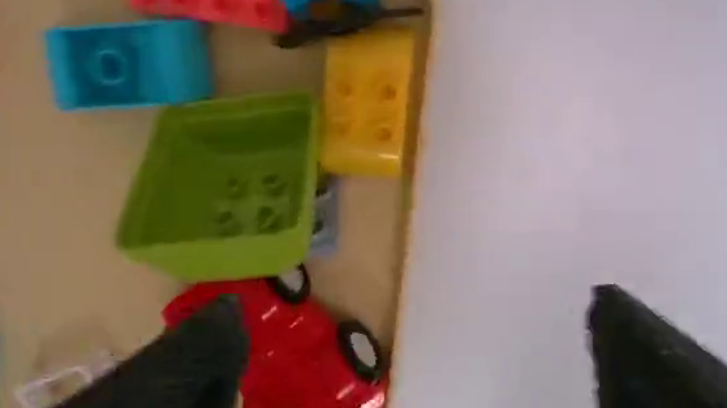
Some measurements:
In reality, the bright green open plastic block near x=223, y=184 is 6.4 cm wide.
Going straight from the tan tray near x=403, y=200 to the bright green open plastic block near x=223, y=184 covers 7.3 cm.
